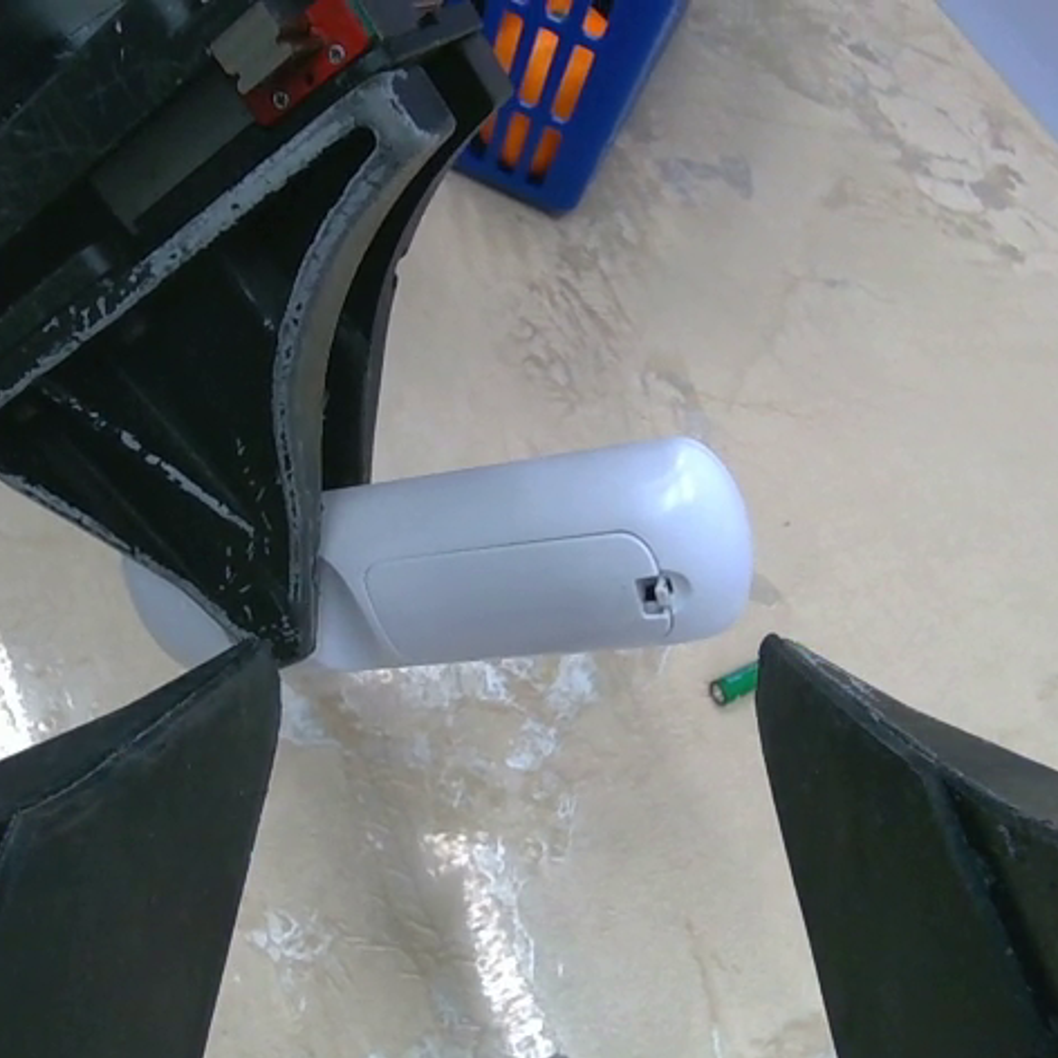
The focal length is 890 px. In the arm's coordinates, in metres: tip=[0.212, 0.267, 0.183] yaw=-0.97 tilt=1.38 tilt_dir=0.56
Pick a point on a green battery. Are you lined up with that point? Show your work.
Green battery: pixel (734, 684)
Going straight down, the gripper lands at: (413, 840)
Error right in the image ≈ 0.116 m
Error up in the image ≈ 0.060 m
Image right, in the arm's axes = (cos(yaw), sin(yaw)) = (cos(-0.97), sin(-0.97)) = (0.565, -0.825)
Image up, in the arm's axes = (-sin(yaw), cos(yaw)) = (0.825, 0.565)
Move = error right * image right + error up * image up = 0.116 * (0.565, -0.825) + 0.060 * (0.825, 0.565) = (0.115, -0.062) m
Goal = tip + move = (0.212, 0.267) + (0.115, -0.062) = (0.327, 0.205) m
Length of the move = sqrt(0.115^2 + (-0.062)^2) = 0.131 m
Lined up (within 0.02 m)? 0.131 >= 0.02, so no
